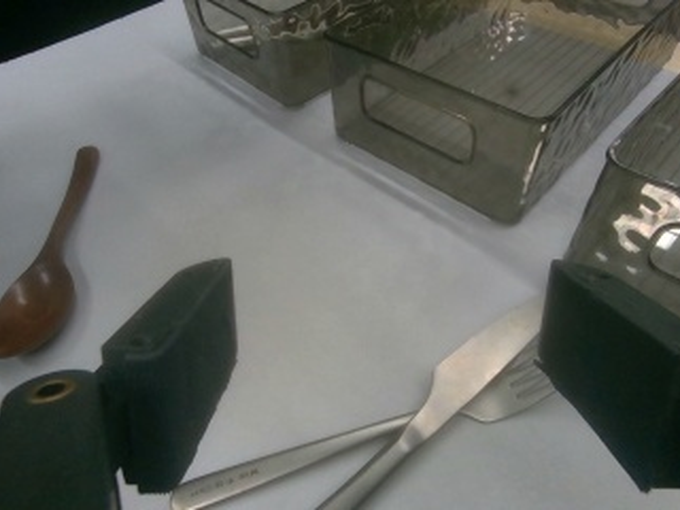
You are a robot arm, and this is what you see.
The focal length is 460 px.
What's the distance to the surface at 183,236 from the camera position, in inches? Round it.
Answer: 12 inches
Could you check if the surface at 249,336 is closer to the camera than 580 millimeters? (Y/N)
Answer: Y
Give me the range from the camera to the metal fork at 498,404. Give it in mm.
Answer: 209 millimeters
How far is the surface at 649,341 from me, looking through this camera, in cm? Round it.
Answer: 7 centimeters
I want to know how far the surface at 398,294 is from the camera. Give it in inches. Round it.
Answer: 10 inches
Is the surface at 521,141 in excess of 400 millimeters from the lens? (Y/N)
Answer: N
